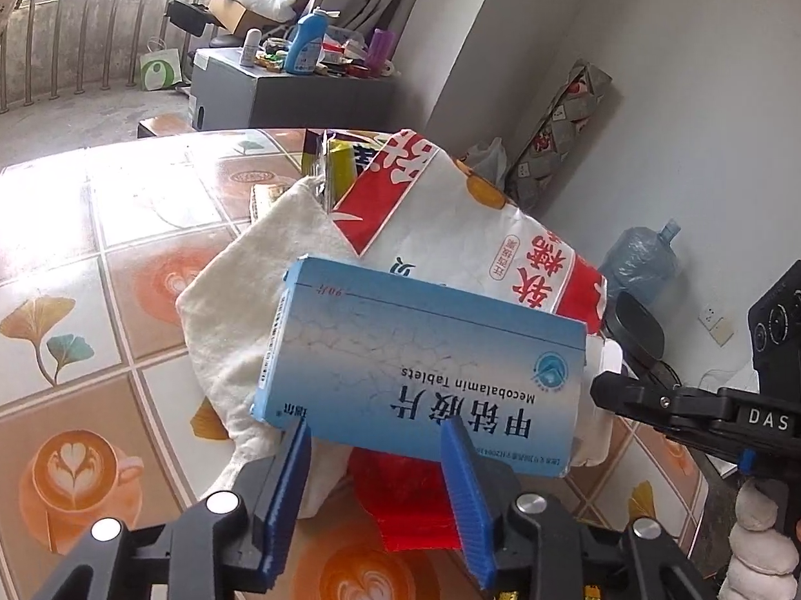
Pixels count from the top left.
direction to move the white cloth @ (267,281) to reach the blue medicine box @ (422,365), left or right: right
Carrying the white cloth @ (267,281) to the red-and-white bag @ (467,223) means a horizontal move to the right in the frame.
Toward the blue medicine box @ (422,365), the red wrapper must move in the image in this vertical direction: up.
